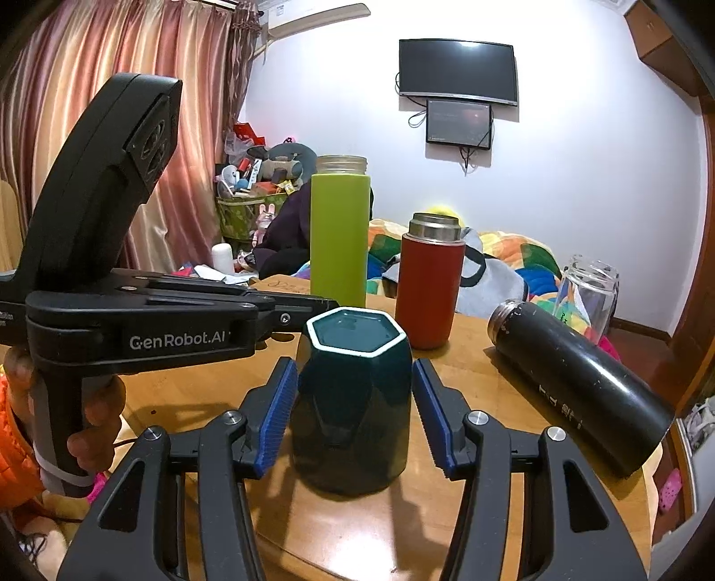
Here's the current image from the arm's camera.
pixel 548,135 z distance from camera: 1.131 meters
the cup at 353,402 z-depth: 0.108 meters
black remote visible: nope
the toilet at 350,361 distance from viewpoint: not visible
farther target (pixel 536,380, the table at 430,514): pixel 536,380
